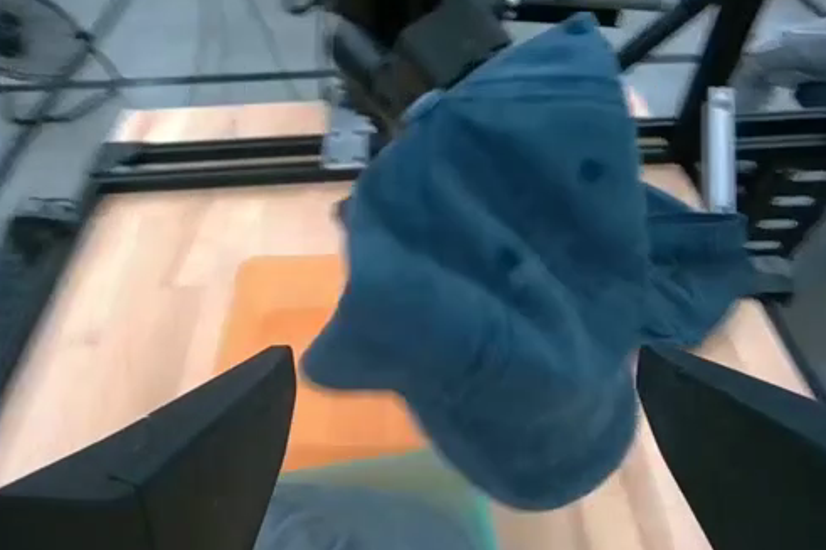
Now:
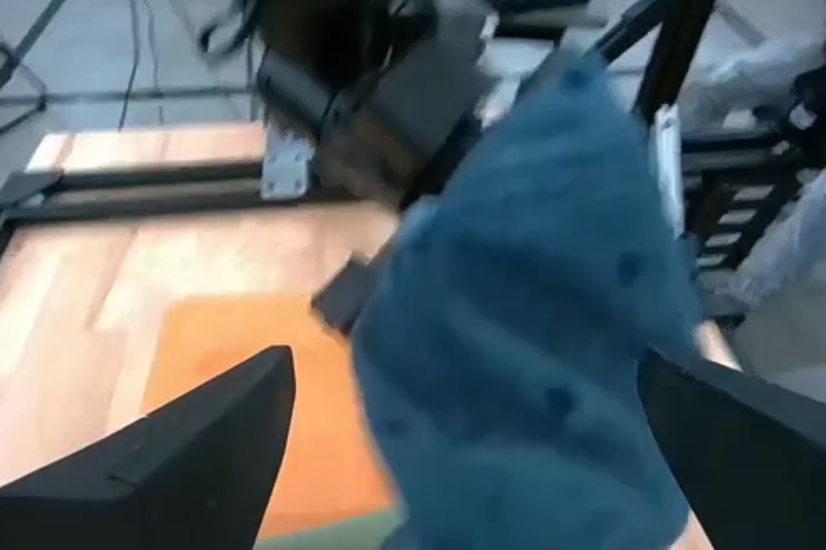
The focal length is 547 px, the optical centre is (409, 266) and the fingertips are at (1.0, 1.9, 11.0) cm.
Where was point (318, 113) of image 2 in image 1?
[370, 65]
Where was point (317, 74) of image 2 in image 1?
[372, 33]
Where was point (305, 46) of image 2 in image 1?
[365, 8]
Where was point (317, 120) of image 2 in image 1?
[368, 71]
